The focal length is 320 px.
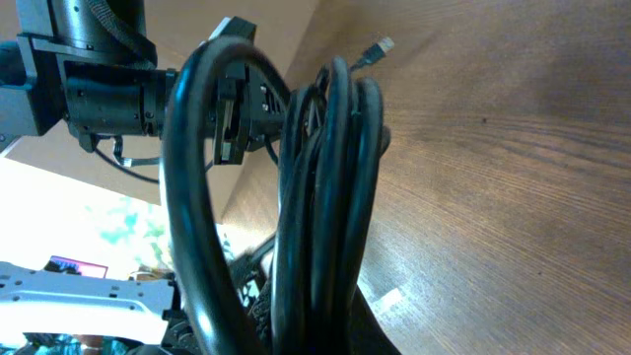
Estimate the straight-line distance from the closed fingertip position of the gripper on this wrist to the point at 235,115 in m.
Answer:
0.197

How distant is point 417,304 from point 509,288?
0.089m

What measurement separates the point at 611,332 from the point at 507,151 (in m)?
0.151

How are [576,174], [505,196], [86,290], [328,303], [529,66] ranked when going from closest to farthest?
1. [328,303]
2. [576,174]
3. [505,196]
4. [529,66]
5. [86,290]

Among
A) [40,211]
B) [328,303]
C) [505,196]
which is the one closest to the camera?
[328,303]

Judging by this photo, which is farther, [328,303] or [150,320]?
[150,320]

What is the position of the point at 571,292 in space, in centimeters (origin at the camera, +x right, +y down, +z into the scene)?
(17.4, 7.8, 21.3)

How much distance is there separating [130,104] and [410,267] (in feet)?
0.974

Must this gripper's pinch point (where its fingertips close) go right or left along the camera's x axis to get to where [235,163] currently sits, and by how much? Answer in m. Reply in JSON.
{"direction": "left", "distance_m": 0.075}

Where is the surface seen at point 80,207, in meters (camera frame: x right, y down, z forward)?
(-1.607, 0.217, 2.191)

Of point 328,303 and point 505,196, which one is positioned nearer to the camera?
point 328,303

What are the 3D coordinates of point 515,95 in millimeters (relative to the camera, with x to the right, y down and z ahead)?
(191, -77, 300)

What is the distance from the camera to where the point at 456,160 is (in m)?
0.330

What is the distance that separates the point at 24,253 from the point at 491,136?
279.7 cm

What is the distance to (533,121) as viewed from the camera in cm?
27.6

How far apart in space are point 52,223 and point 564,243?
8.940ft

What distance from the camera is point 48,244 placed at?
2.142m

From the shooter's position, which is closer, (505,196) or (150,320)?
(505,196)

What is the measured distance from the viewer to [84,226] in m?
2.224

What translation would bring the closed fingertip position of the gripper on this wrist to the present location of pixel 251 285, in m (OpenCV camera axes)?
(-0.106, 0.155, 0.461)

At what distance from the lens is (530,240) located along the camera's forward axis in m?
0.245

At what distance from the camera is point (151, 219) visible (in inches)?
95.58

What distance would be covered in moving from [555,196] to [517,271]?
0.064 meters

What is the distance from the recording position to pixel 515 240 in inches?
10.02

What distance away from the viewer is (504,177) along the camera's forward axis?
0.921 feet

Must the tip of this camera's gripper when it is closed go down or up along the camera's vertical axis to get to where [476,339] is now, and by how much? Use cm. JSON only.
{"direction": "down", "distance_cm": 9.5}

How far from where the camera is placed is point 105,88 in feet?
0.766
